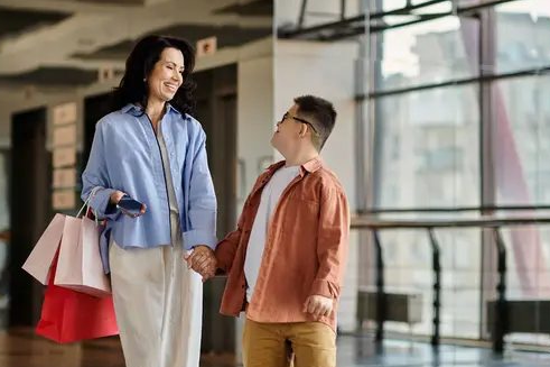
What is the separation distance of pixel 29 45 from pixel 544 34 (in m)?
3.49

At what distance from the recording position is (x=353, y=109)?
1074cm

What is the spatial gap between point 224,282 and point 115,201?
5647 mm

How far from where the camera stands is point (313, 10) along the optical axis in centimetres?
1082

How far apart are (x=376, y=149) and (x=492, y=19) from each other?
1.24 meters

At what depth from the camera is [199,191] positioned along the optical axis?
19.0 feet

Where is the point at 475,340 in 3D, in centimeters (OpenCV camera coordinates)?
(131, 103, 1184)

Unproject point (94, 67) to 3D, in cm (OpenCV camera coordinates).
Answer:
(-108, -69, 1082)

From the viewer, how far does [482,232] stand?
11.8m

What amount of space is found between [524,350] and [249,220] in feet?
21.3

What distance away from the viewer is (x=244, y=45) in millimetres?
11015

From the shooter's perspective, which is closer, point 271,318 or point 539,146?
point 271,318

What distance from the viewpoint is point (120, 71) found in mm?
10796

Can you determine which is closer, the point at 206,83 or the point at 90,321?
the point at 90,321

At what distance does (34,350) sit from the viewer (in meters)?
11.1

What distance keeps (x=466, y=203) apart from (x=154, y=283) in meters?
5.98

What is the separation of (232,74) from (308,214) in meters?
5.56

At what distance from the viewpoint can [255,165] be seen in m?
11.1

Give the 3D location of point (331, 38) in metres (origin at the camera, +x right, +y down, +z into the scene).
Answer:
(0.33, -0.86, 10.78)

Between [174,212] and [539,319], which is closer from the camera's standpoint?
[174,212]

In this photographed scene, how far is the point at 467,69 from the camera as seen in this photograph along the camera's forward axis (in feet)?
37.7
